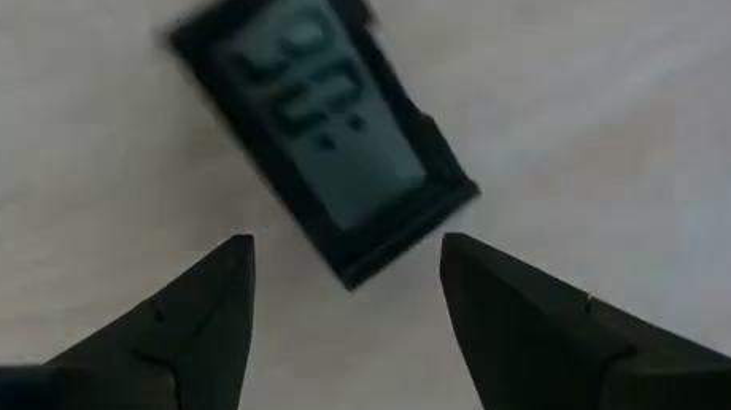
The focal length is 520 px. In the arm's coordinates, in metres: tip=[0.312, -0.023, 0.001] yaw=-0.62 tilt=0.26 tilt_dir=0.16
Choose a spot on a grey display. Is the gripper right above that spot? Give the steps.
Grey display: pixel (288, 59)
Where the gripper would land: (346, 251)
Offset right in the image ≈ -0.014 m
Offset up in the image ≈ 0.039 m
Image right, in the arm's axes = (cos(yaw), sin(yaw)) = (cos(-0.62), sin(-0.62)) = (0.814, -0.581)
Image up, in the arm's axes = (-sin(yaw), cos(yaw)) = (0.581, 0.814)
Move = offset right * image right + offset up * image up = -0.014 * (0.814, -0.581) + 0.039 * (0.581, 0.814) = (0.011, 0.040) m
Target = tip + move = (0.312, -0.023) + (0.011, 0.040) = (0.323, 0.017) m
Distance to move = sqrt(0.011^2 + 0.040^2) = 0.041 m
Lined up (within 0.02 m)? 0.041 >= 0.02, so no
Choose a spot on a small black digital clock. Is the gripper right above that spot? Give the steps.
Small black digital clock: pixel (351, 154)
Where the gripper would land: (346, 251)
Offset right in the image ≈ -0.002 m
Offset up in the image ≈ 0.022 m
Image right, in the arm's axes = (cos(yaw), sin(yaw)) = (cos(-0.62), sin(-0.62)) = (0.814, -0.581)
Image up, in the arm's axes = (-sin(yaw), cos(yaw)) = (0.581, 0.814)
Move = offset right * image right + offset up * image up = -0.002 * (0.814, -0.581) + 0.022 * (0.581, 0.814) = (0.011, 0.019) m
Target = tip + move = (0.312, -0.023) + (0.011, 0.019) = (0.323, -0.004) m
Distance to move = sqrt(0.011^2 + 0.019^2) = 0.022 m
Lined up (within 0.02 m)? 0.022 >= 0.02, so no
